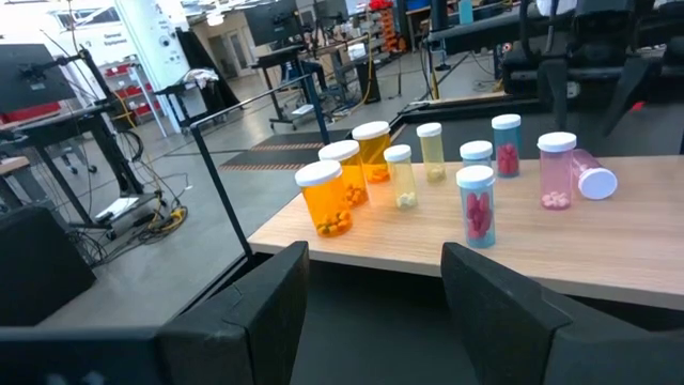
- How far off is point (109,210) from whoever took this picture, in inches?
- Around 95.1 in.
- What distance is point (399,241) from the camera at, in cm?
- Roughly 31.4 cm from the viewpoint.
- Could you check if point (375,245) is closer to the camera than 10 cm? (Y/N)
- N
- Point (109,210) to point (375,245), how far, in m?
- 2.693 m
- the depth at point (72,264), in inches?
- Somewhere near 70.3 in.
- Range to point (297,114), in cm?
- Roughly 351.6 cm from the viewpoint.
